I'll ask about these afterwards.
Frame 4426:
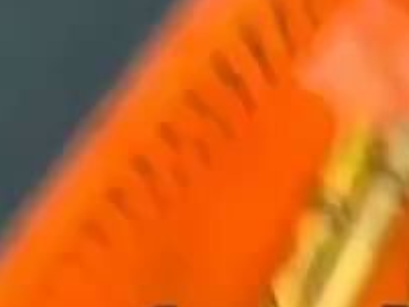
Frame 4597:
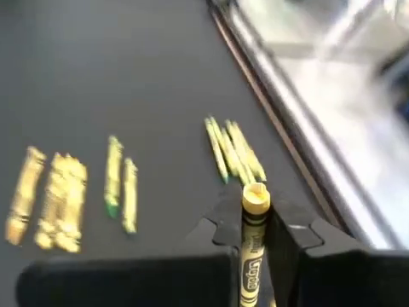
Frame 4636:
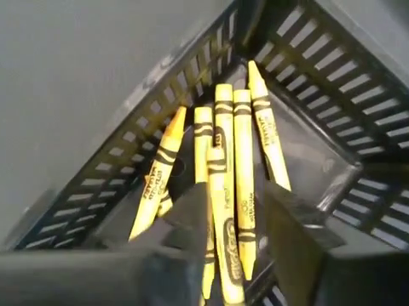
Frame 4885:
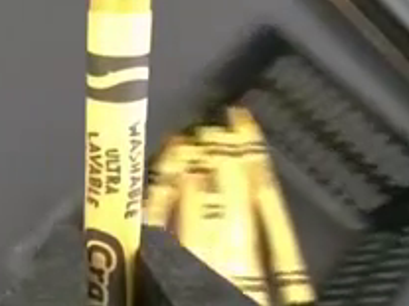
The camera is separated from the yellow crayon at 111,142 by 9 centimeters.
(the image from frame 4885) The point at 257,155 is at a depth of 30 centimeters.
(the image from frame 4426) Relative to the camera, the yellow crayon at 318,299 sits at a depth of 14 centimeters.
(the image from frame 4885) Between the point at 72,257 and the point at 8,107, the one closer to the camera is the point at 72,257.
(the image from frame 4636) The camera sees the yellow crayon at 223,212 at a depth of 12 centimeters.
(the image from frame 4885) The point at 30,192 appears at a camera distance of 27 centimeters.
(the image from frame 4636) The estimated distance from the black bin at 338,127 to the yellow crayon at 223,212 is 7 centimeters.
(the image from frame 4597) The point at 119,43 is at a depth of 44 centimeters.
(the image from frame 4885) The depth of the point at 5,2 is 30 centimeters.
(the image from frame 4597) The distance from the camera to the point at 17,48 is 37 centimeters.
